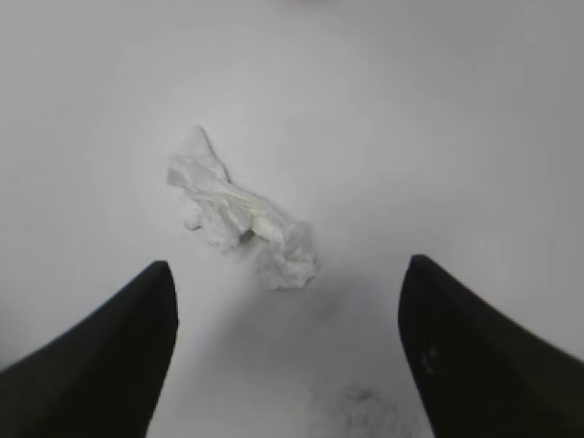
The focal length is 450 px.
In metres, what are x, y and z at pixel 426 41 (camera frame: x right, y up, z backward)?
(0.064, 0.077, -0.217)

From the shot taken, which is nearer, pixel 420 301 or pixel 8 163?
pixel 420 301

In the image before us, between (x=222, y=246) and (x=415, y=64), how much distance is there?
0.126m

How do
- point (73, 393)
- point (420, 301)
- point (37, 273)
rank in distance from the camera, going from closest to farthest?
1. point (73, 393)
2. point (420, 301)
3. point (37, 273)

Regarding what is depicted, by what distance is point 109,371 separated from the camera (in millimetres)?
80

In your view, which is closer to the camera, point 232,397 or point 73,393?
point 73,393

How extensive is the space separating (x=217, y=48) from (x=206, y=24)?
0.041 ft

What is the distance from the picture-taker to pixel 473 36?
21.7 centimetres

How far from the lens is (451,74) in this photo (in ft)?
0.711

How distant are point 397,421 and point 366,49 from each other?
6.98 inches

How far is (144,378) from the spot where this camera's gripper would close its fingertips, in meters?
0.041

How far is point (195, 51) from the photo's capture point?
213mm

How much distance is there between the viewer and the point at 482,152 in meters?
0.216

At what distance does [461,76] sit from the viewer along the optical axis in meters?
0.217

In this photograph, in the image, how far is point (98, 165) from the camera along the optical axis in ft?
0.692

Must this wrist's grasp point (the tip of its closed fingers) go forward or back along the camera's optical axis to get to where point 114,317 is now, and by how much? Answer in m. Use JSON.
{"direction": "back", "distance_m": 0.032}

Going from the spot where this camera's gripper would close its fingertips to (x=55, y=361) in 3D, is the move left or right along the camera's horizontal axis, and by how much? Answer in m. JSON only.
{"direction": "left", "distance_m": 0.038}

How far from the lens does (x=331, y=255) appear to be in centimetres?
21.3

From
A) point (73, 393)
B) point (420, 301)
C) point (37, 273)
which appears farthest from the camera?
point (37, 273)

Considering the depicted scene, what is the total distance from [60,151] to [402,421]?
8.06 inches

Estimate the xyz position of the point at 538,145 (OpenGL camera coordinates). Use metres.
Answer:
(0.117, 0.027, -0.216)

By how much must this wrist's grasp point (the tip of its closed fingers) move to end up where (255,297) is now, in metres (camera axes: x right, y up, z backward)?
(-0.017, -0.019, -0.091)

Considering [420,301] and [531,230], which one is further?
[531,230]

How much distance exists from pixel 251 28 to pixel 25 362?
0.587ft

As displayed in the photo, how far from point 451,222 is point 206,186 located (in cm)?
11.7

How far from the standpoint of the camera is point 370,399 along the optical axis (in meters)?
0.213

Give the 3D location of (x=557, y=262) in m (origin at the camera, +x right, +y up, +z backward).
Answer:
(0.125, -0.029, -0.215)
